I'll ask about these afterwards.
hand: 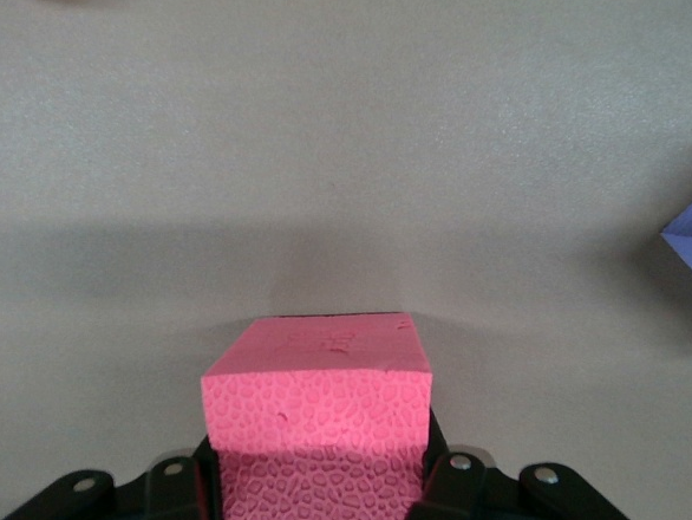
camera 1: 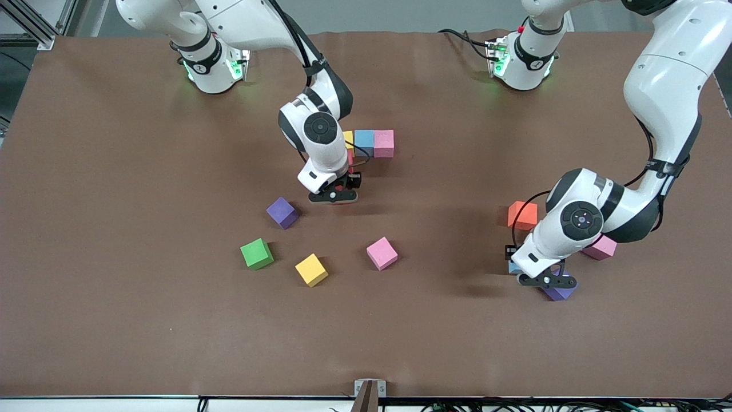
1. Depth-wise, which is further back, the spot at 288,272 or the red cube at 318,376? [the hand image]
the spot at 288,272
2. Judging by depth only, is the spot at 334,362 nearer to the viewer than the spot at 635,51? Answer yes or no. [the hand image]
yes
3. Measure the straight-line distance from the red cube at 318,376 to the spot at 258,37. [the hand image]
12.7 cm
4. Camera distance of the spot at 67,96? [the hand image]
17.6 cm
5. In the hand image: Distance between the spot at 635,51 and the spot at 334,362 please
15.7 cm
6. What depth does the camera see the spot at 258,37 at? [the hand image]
17.0 cm
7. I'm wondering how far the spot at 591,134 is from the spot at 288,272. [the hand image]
12.8 cm
